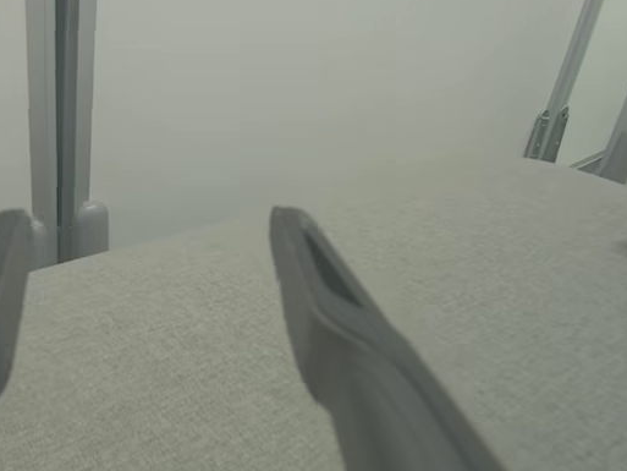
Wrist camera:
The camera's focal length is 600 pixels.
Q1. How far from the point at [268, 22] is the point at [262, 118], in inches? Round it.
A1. Estimated: 5 in.

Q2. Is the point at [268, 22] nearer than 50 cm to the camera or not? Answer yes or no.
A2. no

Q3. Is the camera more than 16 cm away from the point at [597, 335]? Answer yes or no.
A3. yes

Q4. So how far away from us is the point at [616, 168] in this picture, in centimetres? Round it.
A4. 119 cm.

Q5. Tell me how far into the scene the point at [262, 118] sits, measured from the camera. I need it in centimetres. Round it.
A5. About 75 cm.

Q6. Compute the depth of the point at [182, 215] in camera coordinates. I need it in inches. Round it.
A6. Its depth is about 29 in.

